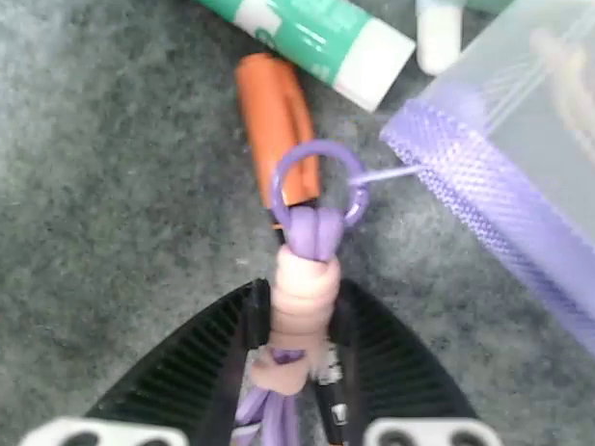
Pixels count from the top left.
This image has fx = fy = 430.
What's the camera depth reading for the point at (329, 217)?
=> Around 4.2 inches.
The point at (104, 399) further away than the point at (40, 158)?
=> no
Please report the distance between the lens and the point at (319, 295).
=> About 4.4 inches from the camera.
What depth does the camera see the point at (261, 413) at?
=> Depth: 4.8 inches.
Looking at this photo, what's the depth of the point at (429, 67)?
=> Estimated at 4.7 inches.
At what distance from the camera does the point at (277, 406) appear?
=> It's 4.7 inches away.
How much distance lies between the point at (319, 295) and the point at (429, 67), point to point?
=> Looks like 2.7 inches.
